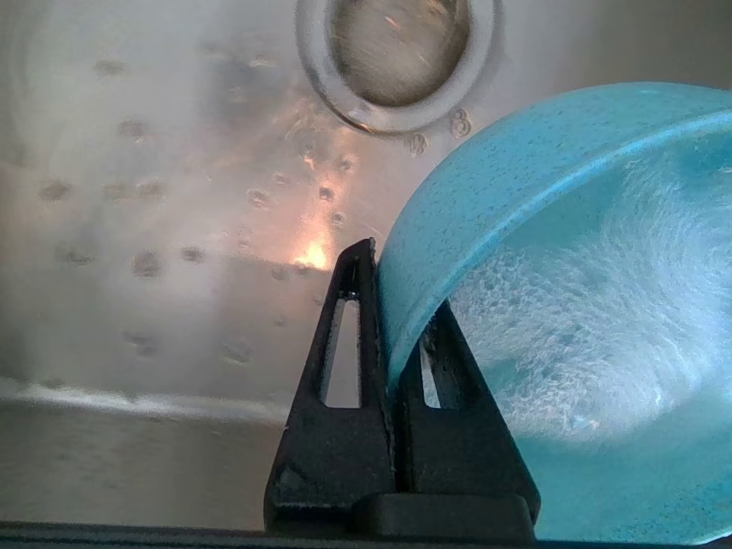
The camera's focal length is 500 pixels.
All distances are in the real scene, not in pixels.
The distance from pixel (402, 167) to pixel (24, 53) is 23.6cm.
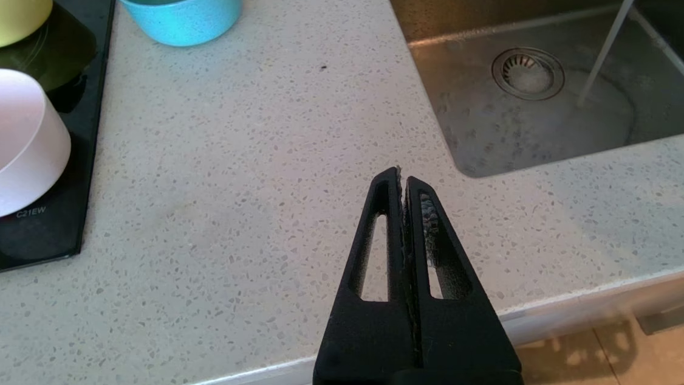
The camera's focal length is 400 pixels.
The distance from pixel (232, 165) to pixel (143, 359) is 15.2cm.
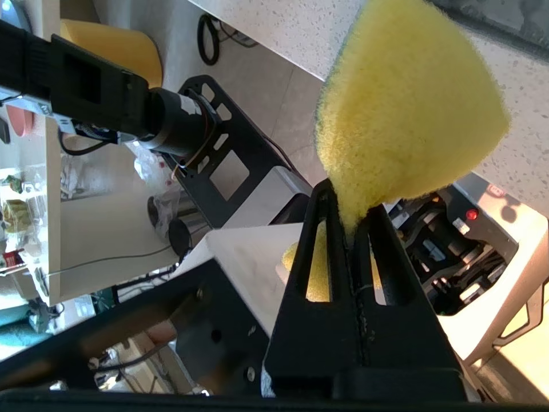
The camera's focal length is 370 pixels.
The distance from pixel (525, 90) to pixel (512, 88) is 1.0cm.
